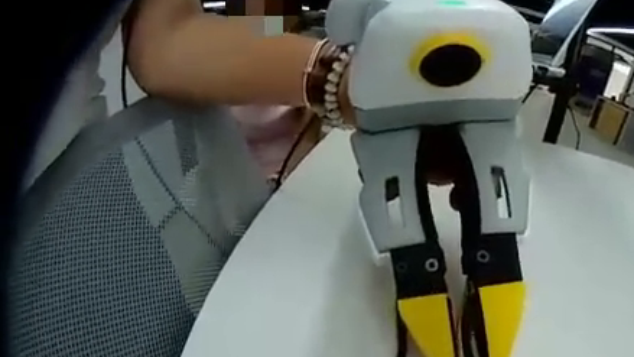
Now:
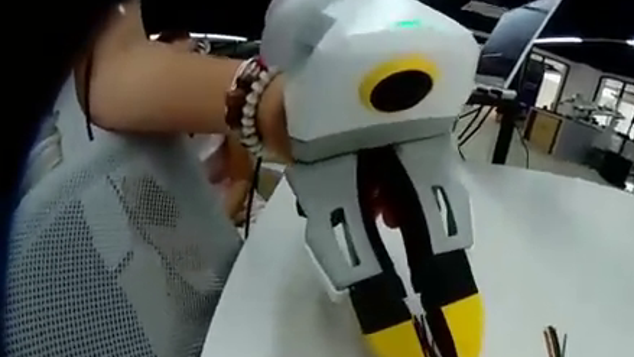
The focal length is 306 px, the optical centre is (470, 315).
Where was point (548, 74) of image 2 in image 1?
[617, 64]
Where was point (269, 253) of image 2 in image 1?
[293, 205]
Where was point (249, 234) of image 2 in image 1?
[283, 183]
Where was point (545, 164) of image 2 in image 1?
[606, 153]
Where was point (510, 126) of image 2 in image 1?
[564, 107]
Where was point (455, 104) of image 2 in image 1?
moved
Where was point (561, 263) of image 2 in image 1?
[583, 242]
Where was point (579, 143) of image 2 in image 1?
out of view
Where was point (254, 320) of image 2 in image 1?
[264, 262]
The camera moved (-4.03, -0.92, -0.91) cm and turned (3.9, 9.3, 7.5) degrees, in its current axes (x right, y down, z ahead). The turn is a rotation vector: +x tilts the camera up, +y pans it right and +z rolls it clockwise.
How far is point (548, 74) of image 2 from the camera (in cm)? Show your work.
In image 1: (617, 64)
Lens distortion: too large to triangulate
Depth by eye ≈ 442.4 cm
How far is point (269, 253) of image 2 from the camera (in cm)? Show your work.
In image 1: (293, 205)
Lens distortion: too large to triangulate
Depth by eye ≈ 23.3 cm
